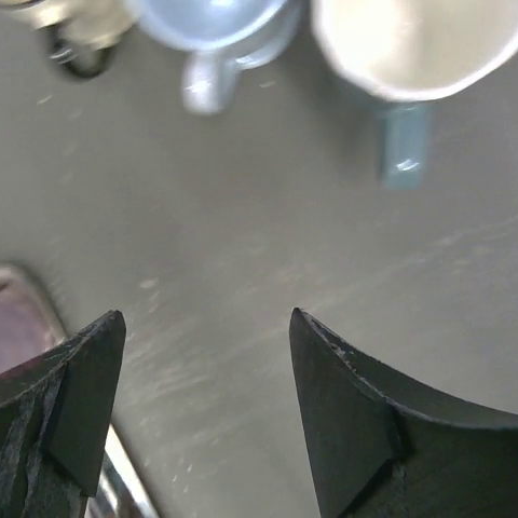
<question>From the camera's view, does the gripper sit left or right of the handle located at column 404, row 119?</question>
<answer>left</answer>
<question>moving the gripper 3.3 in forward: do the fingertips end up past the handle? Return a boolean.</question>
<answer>False</answer>
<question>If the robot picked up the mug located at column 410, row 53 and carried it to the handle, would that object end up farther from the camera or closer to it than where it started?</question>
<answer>farther</answer>
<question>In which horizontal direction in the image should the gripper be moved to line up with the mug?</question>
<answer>right</answer>
